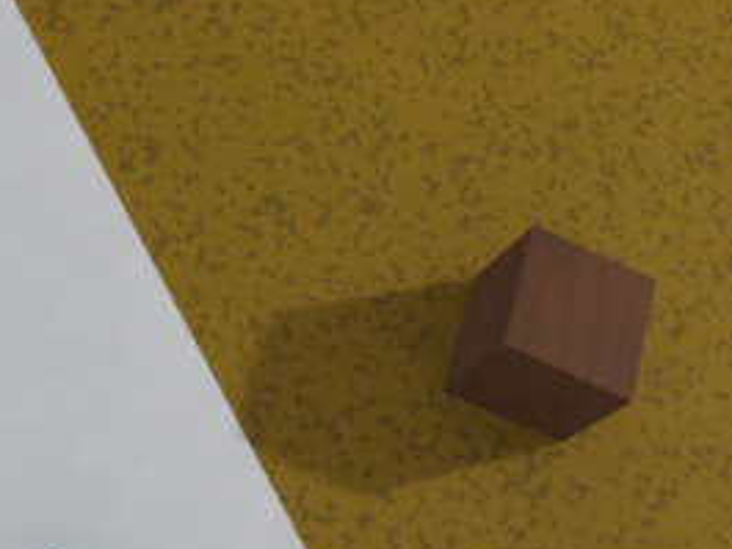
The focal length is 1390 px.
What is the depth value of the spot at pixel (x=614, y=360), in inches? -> 13.4
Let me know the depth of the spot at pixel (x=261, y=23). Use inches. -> 15.2
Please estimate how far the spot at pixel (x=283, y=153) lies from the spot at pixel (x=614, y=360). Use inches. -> 4.0
